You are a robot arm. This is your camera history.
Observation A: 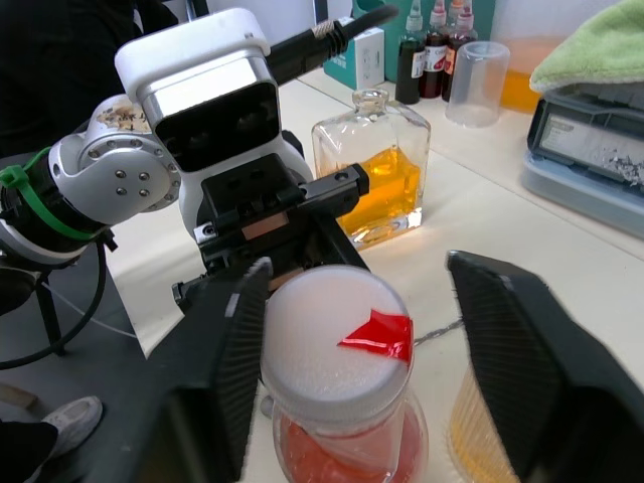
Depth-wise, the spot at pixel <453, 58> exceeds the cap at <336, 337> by 0.449 m.
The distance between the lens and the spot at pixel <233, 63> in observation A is 0.116 m.
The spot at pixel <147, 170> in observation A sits 0.208 m from the camera.
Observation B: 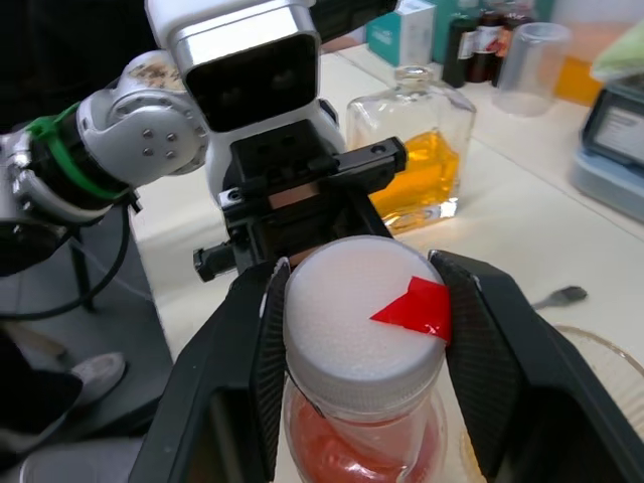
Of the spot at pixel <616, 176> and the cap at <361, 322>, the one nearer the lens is the cap at <361, 322>.
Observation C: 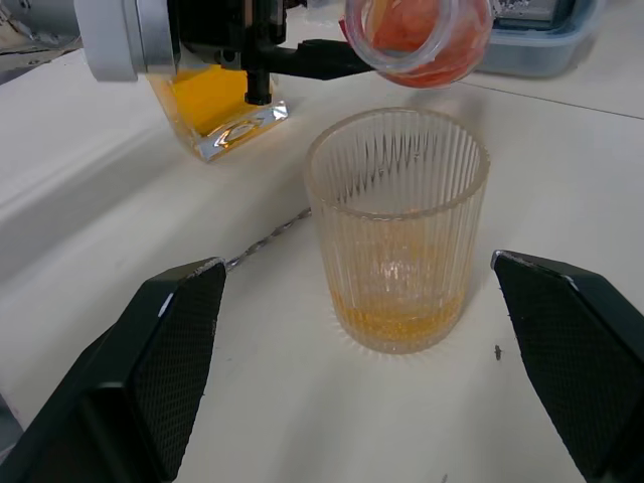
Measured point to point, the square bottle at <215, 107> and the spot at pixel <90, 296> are 0.162 m apart.
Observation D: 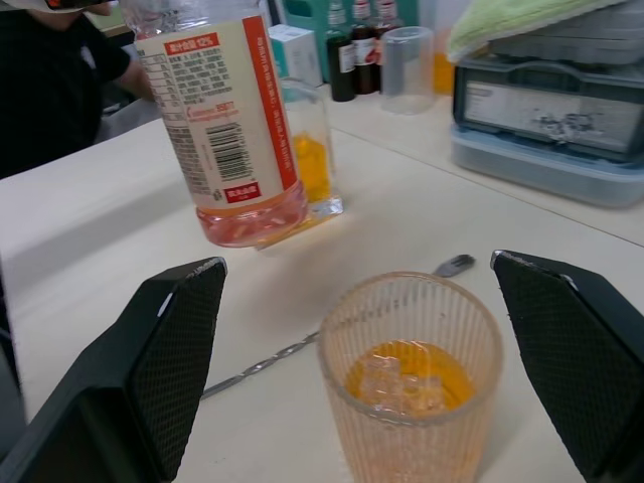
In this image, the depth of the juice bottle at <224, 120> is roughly 0.198 m.
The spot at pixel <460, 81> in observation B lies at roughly 0.554 m from the camera.
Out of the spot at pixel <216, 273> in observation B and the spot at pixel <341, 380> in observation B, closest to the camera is the spot at pixel <341, 380> in observation B.
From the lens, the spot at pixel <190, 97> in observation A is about 0.111 m away.
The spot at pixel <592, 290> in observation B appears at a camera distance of 0.314 m.
